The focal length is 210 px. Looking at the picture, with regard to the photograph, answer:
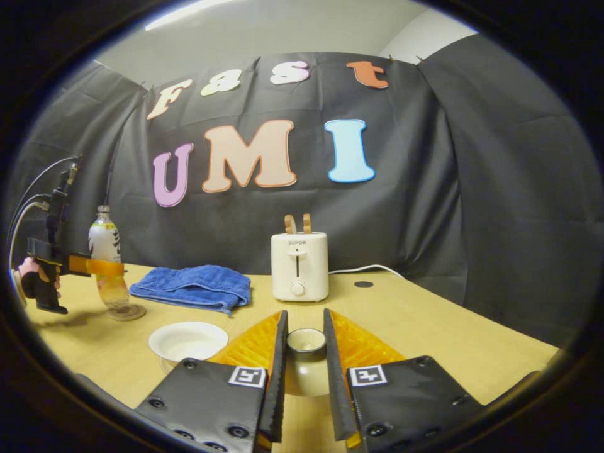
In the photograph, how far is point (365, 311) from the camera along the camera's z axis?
1.288 feet

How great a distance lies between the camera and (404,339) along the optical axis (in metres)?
0.25

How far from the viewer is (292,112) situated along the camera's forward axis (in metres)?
0.77

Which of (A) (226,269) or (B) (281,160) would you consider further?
(B) (281,160)

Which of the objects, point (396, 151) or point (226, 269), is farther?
point (396, 151)

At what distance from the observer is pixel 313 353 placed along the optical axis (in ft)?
0.32

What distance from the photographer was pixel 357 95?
29.75 inches

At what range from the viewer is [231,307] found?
409 millimetres

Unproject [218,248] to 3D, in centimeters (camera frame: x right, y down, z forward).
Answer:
(-35.2, 10.3, 79.7)

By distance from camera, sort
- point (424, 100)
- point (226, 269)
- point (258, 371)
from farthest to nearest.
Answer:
point (424, 100), point (226, 269), point (258, 371)

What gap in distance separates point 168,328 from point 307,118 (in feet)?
3.04

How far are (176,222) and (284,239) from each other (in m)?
0.63

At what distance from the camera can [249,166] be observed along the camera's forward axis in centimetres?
77.6

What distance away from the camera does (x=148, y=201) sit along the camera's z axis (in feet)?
2.65

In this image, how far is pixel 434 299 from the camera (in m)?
0.39

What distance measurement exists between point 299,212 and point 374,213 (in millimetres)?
294

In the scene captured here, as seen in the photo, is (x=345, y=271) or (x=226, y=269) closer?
(x=226, y=269)

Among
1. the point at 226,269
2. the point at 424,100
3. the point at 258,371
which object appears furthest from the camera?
the point at 424,100

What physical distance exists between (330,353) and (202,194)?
2.841 ft

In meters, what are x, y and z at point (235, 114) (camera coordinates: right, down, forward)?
(-0.309, -0.590, 0.768)

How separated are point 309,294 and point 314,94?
948 millimetres

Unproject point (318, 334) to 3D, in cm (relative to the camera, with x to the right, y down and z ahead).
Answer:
(1.1, 8.0, 11.5)

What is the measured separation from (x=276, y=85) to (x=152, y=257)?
1157 mm
